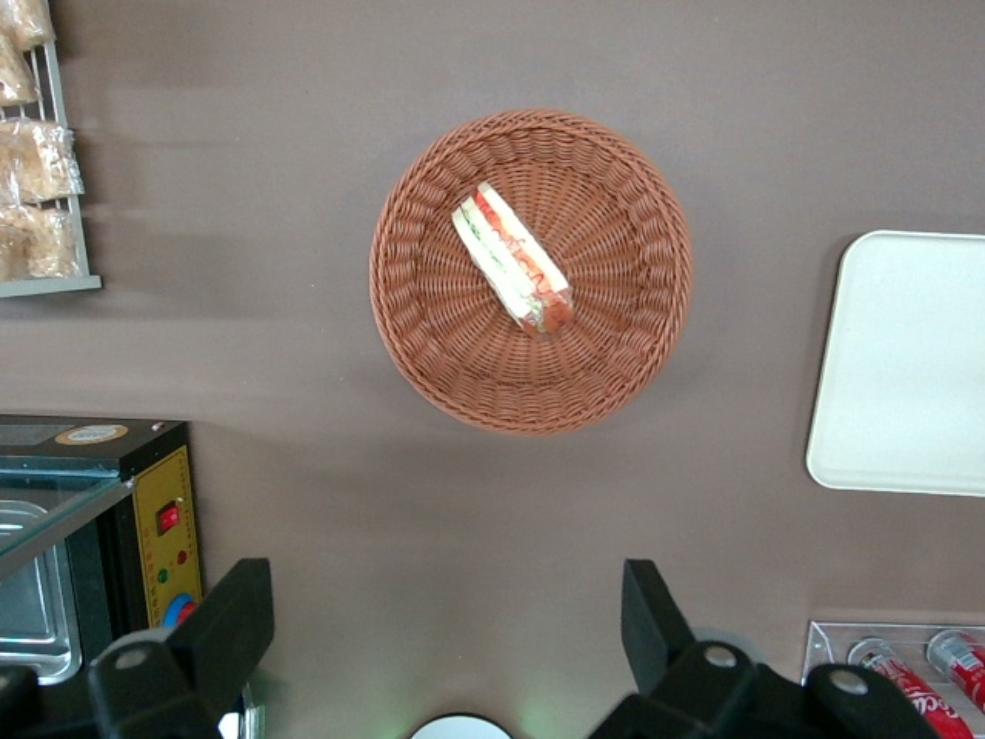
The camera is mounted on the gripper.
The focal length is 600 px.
[request] Confirm or deny: the basket at (617, 330) is wider than 0.1 m.
[reply] Yes
[request] What distance is the basket at (617, 330) from the camera at? Reply in plain English.
[reply] The z-distance from the camera to the basket at (617, 330) is 0.60 m.
